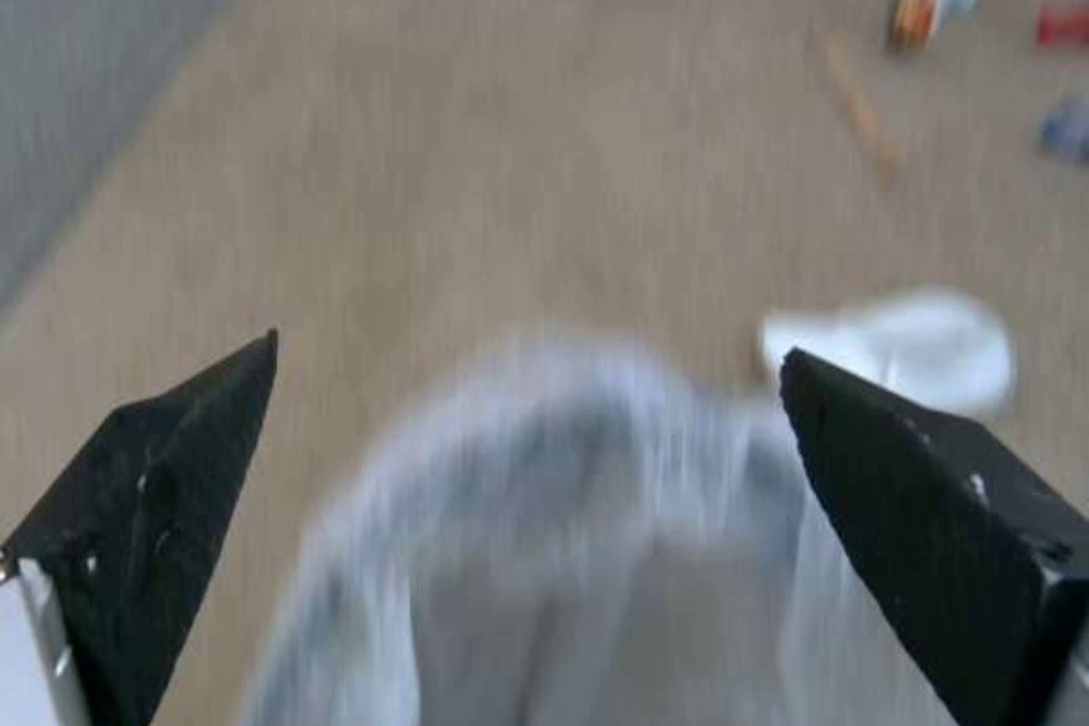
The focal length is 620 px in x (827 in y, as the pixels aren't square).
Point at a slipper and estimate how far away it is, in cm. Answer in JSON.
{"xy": [931, 346], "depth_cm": 56.0}
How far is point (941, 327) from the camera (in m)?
0.570
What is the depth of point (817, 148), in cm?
74.3
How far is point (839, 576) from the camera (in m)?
0.191
